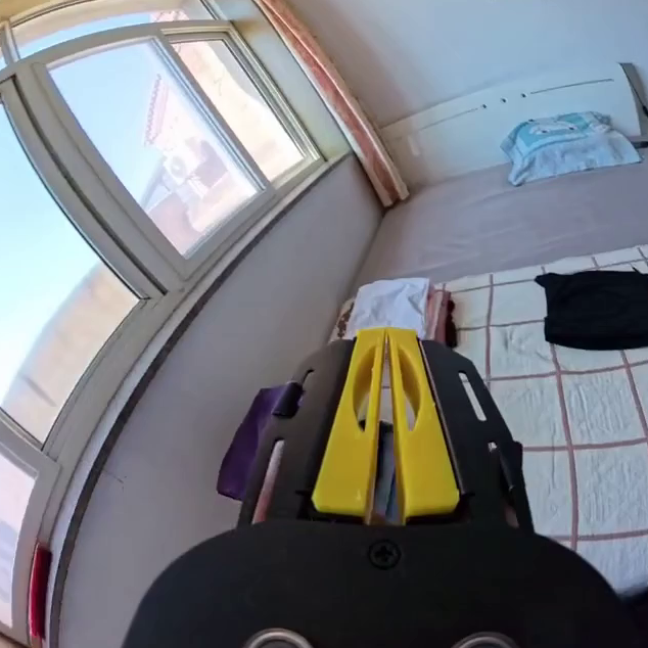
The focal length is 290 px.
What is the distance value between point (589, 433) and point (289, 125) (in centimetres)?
228.0

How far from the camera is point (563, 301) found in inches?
26.64

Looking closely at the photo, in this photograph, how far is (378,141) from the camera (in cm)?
170.5

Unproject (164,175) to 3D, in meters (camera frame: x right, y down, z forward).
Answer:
(-0.715, -0.636, 1.070)

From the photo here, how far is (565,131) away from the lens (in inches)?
43.56

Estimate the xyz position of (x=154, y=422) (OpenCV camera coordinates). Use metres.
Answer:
(-0.474, 0.261, 0.701)

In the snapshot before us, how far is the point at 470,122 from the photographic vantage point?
1.603 meters

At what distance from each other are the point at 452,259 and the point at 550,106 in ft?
5.063

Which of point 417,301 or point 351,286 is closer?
point 417,301

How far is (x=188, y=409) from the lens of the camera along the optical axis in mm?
786

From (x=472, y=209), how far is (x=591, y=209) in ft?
2.180

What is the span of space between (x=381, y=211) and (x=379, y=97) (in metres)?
0.939

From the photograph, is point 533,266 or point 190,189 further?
point 190,189

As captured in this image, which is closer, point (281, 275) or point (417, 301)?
point (417, 301)

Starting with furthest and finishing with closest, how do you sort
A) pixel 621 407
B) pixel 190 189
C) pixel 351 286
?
pixel 351 286, pixel 190 189, pixel 621 407

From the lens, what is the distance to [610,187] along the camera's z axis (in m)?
0.848

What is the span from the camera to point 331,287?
55.34 inches

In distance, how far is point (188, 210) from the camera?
45.48 inches

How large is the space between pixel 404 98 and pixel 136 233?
2.026 metres

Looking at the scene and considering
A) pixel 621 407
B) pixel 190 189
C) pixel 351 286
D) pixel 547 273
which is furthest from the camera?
pixel 351 286

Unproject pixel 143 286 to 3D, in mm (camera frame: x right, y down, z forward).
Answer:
(-632, -130, 905)

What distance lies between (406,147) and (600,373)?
2107mm

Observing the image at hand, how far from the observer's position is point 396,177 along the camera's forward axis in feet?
6.043
